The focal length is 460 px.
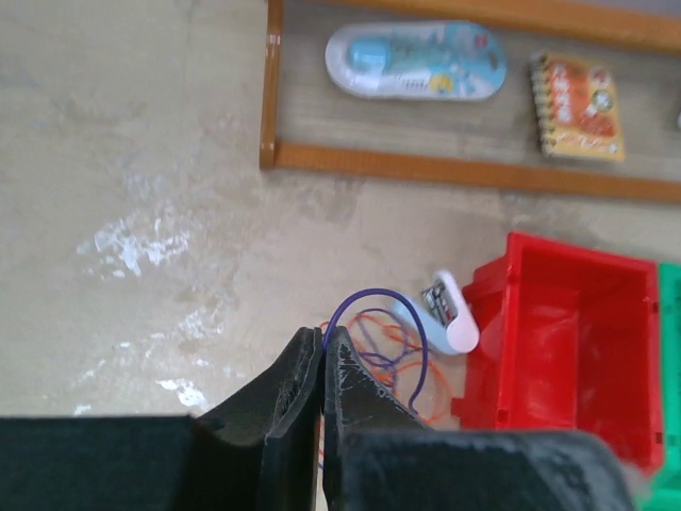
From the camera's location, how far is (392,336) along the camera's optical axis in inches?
14.30

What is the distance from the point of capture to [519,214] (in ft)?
1.344

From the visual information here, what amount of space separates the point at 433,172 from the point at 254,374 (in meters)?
0.214

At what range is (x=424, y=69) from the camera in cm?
40.0

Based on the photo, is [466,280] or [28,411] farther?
[466,280]

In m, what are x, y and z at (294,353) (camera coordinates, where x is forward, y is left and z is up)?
(0.114, 0.011, -0.024)

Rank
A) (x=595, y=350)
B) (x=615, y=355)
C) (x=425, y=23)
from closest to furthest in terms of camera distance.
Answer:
(x=615, y=355) < (x=595, y=350) < (x=425, y=23)

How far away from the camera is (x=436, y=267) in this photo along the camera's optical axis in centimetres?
38.4

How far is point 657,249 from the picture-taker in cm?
42.5

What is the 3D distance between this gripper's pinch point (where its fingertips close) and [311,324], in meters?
0.211

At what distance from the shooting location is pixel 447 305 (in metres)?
0.357

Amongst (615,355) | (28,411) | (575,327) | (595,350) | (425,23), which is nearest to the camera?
(28,411)

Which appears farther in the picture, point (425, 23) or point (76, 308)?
point (425, 23)

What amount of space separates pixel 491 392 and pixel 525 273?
0.357ft

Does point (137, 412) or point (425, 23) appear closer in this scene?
point (137, 412)

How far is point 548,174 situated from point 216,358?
0.317 metres

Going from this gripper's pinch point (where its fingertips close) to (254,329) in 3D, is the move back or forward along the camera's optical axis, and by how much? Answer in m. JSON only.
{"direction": "forward", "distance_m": 0.200}

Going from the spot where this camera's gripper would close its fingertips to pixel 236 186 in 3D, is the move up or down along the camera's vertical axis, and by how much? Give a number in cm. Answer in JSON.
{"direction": "up", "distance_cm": 8.2}

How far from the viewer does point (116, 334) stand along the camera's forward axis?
0.332 metres

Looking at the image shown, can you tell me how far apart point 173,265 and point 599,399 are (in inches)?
13.59

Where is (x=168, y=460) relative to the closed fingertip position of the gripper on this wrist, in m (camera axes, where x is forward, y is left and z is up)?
(-0.117, 0.007, 0.012)

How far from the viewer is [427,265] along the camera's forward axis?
383mm

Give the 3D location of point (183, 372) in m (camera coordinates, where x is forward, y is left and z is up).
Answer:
(0.333, 0.114, -0.085)

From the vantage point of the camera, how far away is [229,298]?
351 mm

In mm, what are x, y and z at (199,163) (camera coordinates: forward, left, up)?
(373, 114, 74)

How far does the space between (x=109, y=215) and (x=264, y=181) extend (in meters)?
0.121

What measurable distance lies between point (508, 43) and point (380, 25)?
5.15 inches
